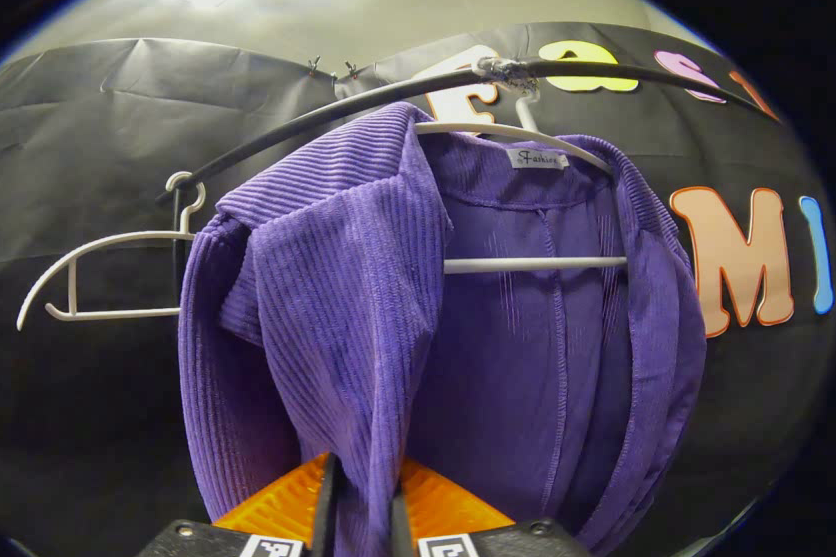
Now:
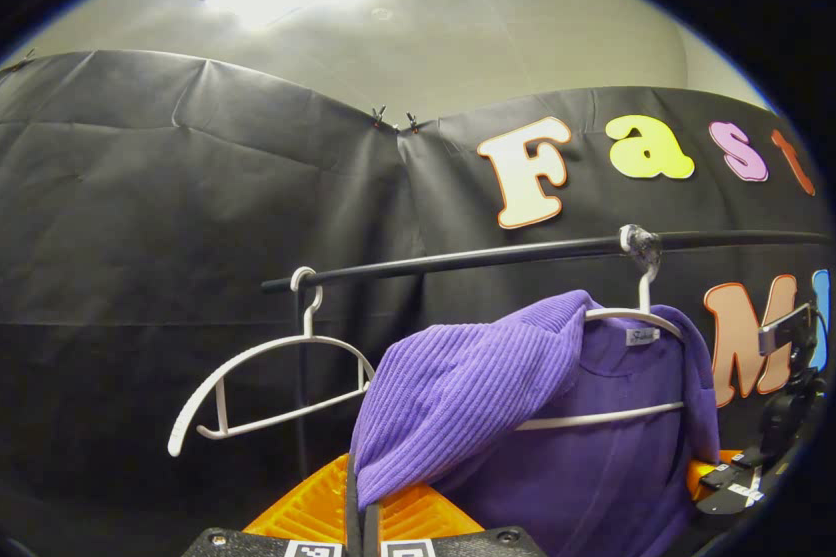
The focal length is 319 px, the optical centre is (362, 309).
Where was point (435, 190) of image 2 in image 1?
hidden
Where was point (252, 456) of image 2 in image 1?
[167, 389]
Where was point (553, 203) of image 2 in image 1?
[485, 118]
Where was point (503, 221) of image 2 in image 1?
hidden
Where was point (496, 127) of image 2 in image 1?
[428, 61]
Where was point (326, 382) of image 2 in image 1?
hidden
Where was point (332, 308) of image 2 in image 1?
hidden
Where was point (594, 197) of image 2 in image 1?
hidden
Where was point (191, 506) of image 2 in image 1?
[112, 446]
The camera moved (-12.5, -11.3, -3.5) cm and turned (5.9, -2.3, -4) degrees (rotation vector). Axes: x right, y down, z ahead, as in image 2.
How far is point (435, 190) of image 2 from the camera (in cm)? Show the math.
In image 1: hidden, so can't triangulate
Depth ≈ 89.1 cm
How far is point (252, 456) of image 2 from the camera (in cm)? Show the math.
In image 1: (167, 389)
Lens distortion: too large to triangulate
Depth ≈ 47.0 cm
